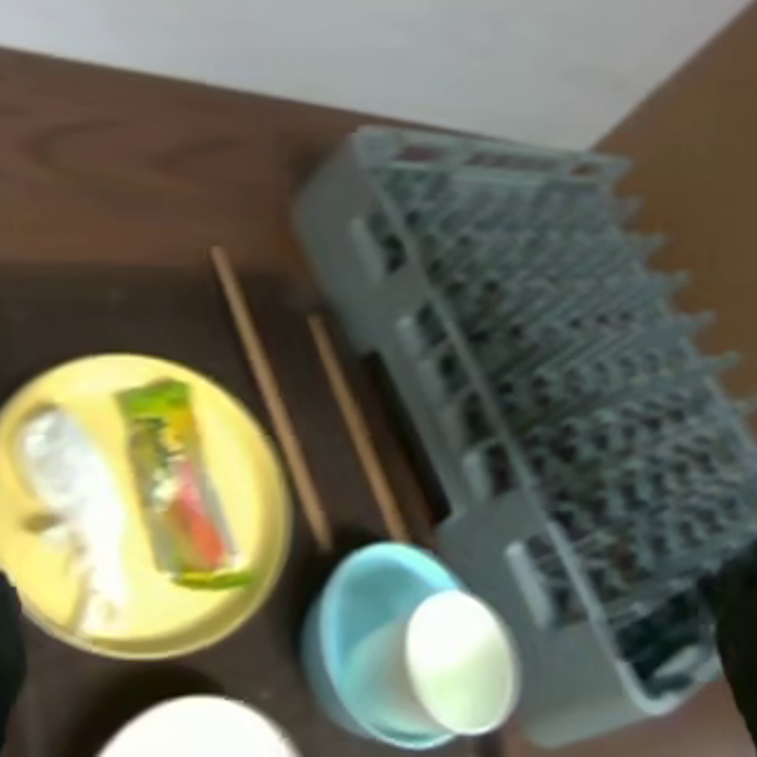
- Distance and direction, both horizontal and vertical, from the gripper's aim to the yellow-green plate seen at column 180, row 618?
- Pointing the fingers straight at the yellow-green plate calls for a shift of 105 millimetres left and 271 millimetres down.
